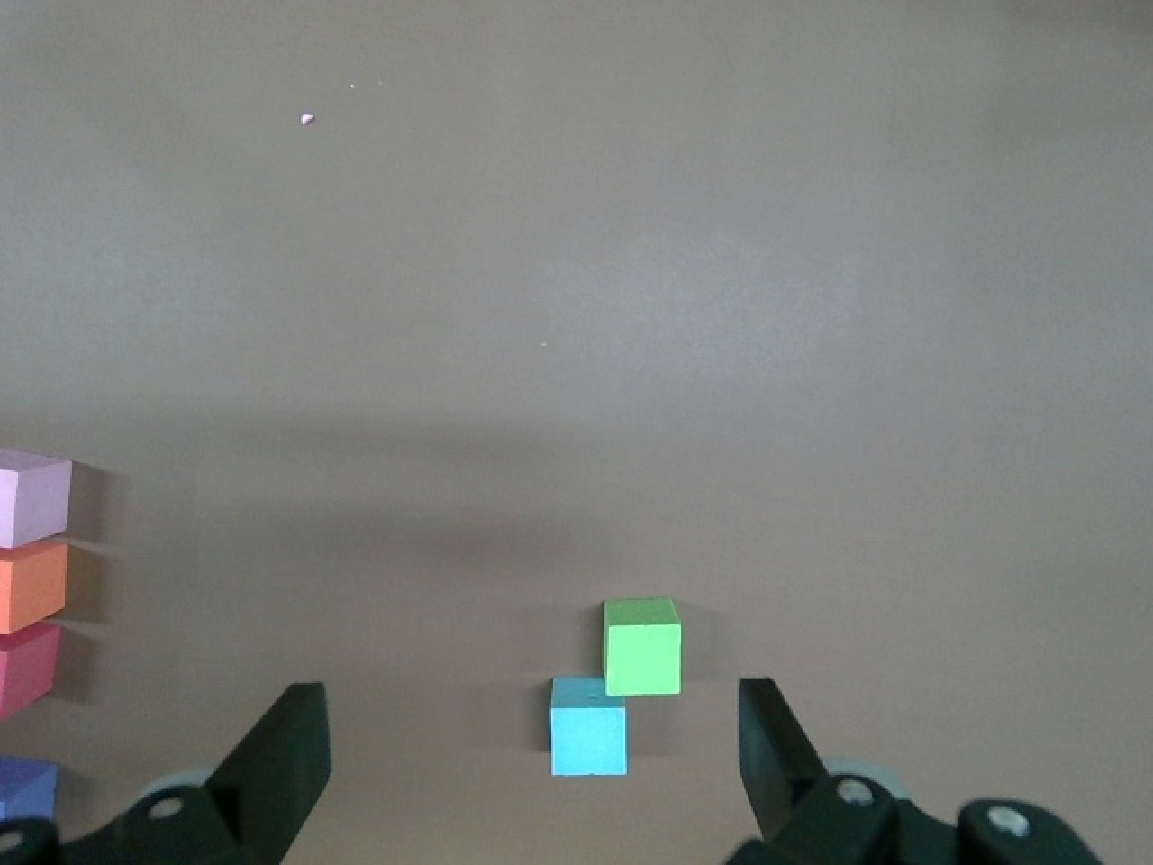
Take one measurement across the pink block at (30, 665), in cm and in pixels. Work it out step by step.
Actual span ≈ 6.6 cm
Endpoints: (30, 626), (30, 703)
Span in pixels = 703 − 626 = 77 px
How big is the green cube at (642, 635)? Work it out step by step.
Actual span ≈ 7.9 cm
Endpoints: (642, 599), (642, 694)
Span in pixels = 694 − 599 = 95 px
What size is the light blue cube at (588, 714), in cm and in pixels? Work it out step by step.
Actual span ≈ 7.5 cm
Endpoints: (588, 678), (588, 773)
Span in pixels = 773 − 678 = 95 px
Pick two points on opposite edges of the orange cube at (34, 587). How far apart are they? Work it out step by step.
Actual span ≈ 6.6 cm
Endpoints: (34, 543), (34, 622)
Span in pixels = 622 − 543 = 79 px
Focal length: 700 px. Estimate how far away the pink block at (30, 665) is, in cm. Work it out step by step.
Distance = focal length × actual span / span in pixels = 700 × 6.6 / 77 = 60.0 cm
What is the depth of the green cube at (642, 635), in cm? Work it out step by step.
Distance = focal length × actual span / span in pixels = 700 × 7.9 / 95 = 58.2 cm
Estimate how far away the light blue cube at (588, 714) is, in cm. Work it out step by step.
Distance = focal length × actual span / span in pixels = 700 × 7.5 / 95 = 55.3 cm
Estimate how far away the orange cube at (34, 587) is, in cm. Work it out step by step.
Distance = focal length × actual span / span in pixels = 700 × 6.6 / 79 = 58.5 cm
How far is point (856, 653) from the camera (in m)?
0.62
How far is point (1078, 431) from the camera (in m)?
0.60
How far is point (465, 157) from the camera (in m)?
0.57
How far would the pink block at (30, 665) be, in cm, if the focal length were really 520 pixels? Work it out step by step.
Distance = focal length × actual span / span in pixels = 520 × 6.6 / 77 = 44.6 cm
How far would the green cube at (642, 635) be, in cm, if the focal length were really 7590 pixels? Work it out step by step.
Distance = focal length × actual span / span in pixels = 7590 × 7.9 / 95 = 631.2 cm
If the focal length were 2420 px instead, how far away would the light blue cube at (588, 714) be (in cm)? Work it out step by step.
Distance = focal length × actual span / span in pixels = 2420 × 7.5 / 95 = 191.1 cm
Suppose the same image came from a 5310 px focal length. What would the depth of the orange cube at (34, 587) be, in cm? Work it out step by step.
Distance = focal length × actual span / span in pixels = 5310 × 6.6 / 79 = 443.6 cm
